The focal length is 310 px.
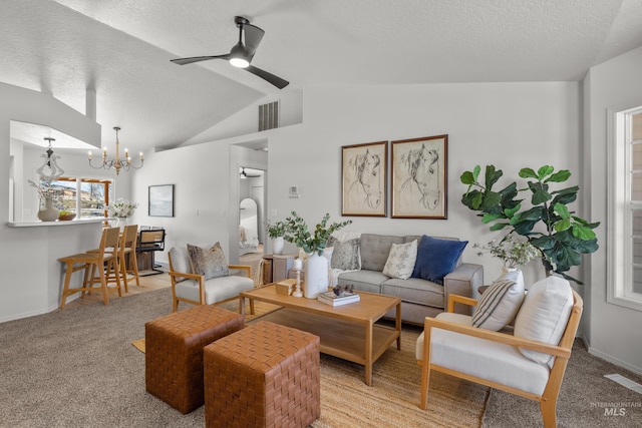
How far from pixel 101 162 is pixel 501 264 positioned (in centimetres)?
831

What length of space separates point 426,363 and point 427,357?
39mm

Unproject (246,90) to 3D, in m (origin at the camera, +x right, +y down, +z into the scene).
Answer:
(-1.35, -2.23, 5.63)

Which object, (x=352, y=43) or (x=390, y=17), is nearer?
(x=390, y=17)

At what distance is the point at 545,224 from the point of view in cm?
314

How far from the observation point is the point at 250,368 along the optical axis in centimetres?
156

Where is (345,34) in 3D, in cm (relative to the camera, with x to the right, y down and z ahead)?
(23, -172, 298)

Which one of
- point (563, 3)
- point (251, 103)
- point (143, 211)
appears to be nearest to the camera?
point (563, 3)

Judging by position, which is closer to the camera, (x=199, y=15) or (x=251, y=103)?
(x=199, y=15)

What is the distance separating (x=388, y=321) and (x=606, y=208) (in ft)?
7.40

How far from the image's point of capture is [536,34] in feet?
8.05

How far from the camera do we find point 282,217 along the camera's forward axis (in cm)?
527

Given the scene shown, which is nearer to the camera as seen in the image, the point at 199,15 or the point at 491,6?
the point at 491,6

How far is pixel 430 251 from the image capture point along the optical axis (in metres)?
3.43

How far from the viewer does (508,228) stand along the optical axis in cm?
345

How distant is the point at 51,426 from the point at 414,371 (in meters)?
2.35

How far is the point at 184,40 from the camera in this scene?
3479mm

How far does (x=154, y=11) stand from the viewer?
297 cm

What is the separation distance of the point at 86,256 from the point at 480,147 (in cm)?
511

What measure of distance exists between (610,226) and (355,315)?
2.29 m

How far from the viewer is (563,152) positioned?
3.22 m

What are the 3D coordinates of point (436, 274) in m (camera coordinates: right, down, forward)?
(1.21, 0.63, 3.26)

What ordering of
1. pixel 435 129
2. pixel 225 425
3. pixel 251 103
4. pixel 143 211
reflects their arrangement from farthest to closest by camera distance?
pixel 143 211
pixel 251 103
pixel 435 129
pixel 225 425
